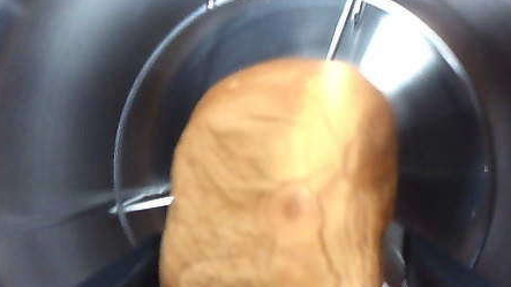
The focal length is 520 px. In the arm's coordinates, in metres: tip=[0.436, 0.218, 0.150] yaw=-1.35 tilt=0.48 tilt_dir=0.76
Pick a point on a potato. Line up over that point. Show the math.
Potato: pixel (284, 166)
Going straight down, the gripper lands at: (285, 250)
Gap right in the image ≈ 0.007 m
Gap up in the image ≈ 0.021 m
Image right, in the arm's axes = (cos(yaw), sin(yaw)) = (cos(-1.35), sin(-1.35)) = (0.219, -0.976)
Image up, in the arm's axes = (-sin(yaw), cos(yaw)) = (0.976, 0.219)
Move = gap right × image right + gap up × image up = 0.007 × (0.219, -0.976) + 0.021 × (0.976, 0.219) = (0.022, -0.002) m
Goal = tip + move = (0.436, 0.218) + (0.022, -0.002) = (0.458, 0.216) m
Length of the move = √(0.022² + (-0.002)²) = 0.022 m
Lined up before the move (within 0.02 m)? 0.022 ≥ 0.02, so no
